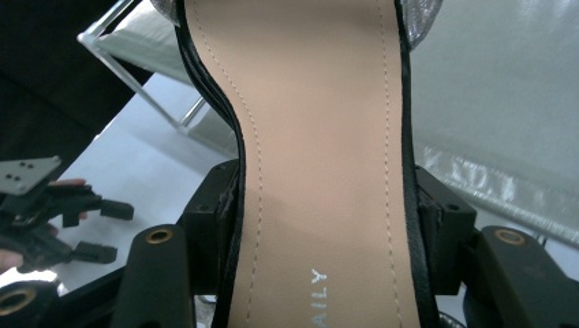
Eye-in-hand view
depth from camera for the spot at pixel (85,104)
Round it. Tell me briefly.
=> The spot at pixel (85,104) appears at a camera distance of 124 centimetres.
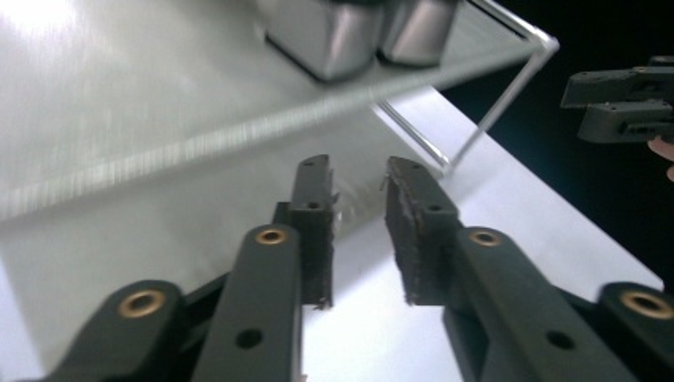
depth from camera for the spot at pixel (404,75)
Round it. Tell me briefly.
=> The spot at pixel (404,75) appears at a camera distance of 21 centimetres.
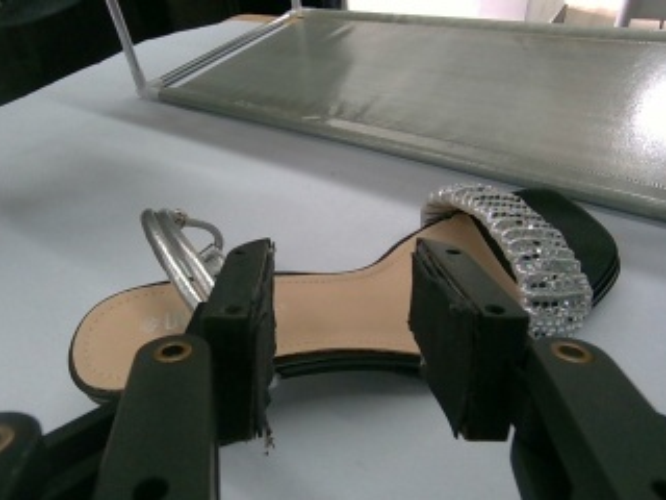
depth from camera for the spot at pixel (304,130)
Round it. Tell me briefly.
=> The spot at pixel (304,130) appears at a camera distance of 36 centimetres.
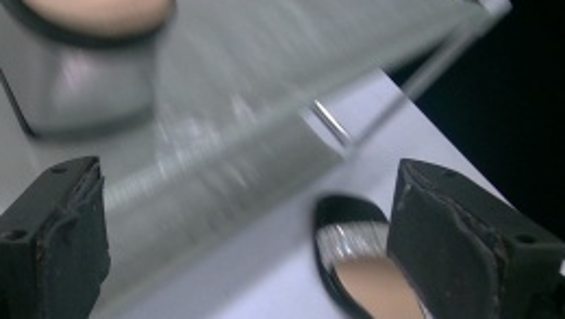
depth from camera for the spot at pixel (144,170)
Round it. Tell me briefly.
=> The spot at pixel (144,170) appears at a camera distance of 17 centimetres.
